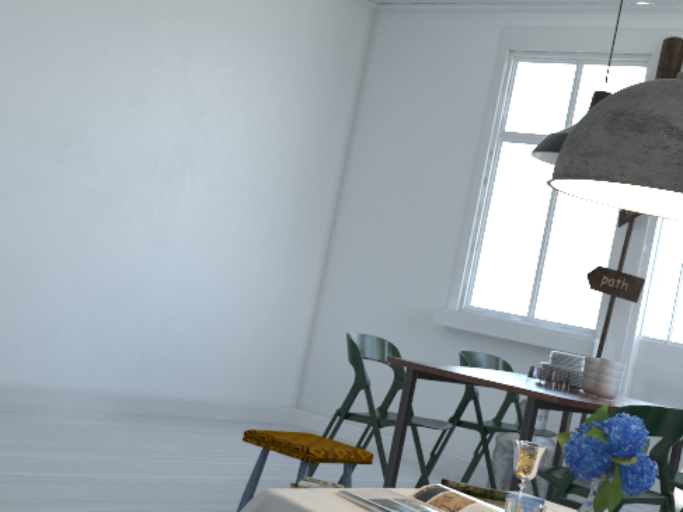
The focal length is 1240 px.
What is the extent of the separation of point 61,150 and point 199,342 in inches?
76.9

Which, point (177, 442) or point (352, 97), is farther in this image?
point (352, 97)

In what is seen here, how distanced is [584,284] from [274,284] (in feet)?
8.81

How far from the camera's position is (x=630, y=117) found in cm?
284

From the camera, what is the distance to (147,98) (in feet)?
30.2

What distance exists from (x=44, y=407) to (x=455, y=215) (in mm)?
3416

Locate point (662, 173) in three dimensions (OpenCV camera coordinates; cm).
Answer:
(72, -19, 275)

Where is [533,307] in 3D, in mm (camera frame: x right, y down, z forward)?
(1446, 390, 9271)

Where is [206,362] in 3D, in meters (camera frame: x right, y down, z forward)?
(-1.06, 0.84, 9.93)

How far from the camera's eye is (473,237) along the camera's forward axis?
971cm

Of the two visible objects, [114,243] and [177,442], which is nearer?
[177,442]

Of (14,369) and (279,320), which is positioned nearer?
(14,369)

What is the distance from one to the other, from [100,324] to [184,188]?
3.98 ft

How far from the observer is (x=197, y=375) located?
9.88 m

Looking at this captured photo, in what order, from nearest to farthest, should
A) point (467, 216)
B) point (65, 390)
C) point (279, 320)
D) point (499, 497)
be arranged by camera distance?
point (499, 497) < point (65, 390) < point (467, 216) < point (279, 320)

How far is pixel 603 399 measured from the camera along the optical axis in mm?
6390

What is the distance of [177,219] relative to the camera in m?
9.54

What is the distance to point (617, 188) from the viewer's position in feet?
10.8

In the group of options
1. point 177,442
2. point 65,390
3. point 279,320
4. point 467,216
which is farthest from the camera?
point 279,320

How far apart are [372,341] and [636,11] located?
348 centimetres

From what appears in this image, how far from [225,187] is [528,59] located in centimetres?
256

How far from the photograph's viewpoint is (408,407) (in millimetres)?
6365

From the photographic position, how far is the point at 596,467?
2.91 m
